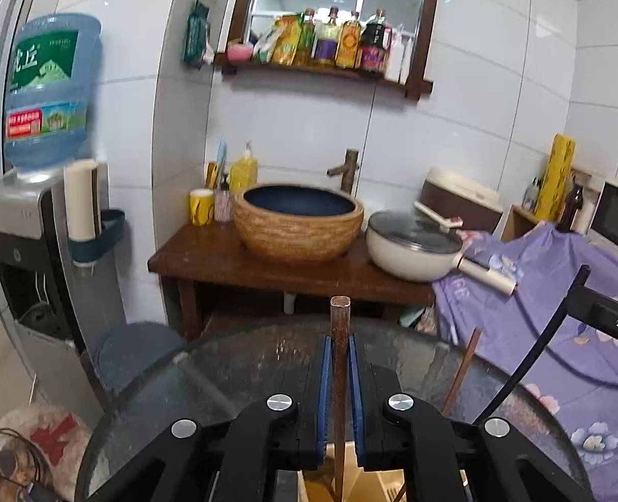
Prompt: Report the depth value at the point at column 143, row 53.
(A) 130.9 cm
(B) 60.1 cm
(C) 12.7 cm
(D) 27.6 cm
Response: (B) 60.1 cm

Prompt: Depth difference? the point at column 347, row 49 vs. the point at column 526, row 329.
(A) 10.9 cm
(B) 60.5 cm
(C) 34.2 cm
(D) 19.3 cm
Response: (D) 19.3 cm

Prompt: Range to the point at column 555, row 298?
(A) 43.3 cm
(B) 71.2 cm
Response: (B) 71.2 cm

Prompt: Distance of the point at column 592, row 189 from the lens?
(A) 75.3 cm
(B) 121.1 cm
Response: (A) 75.3 cm

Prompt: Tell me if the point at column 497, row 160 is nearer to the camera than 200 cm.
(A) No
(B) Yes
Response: (B) Yes

